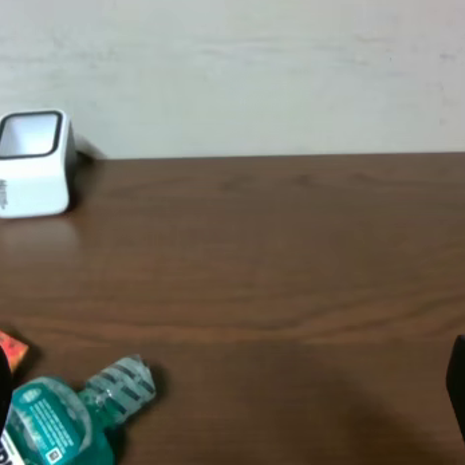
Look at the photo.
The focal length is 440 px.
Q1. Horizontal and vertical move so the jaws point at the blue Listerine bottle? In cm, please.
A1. Adjust 8.4cm left and 11.5cm down.

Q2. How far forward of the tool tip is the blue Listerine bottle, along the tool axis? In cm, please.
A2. Approx. 8.8cm.

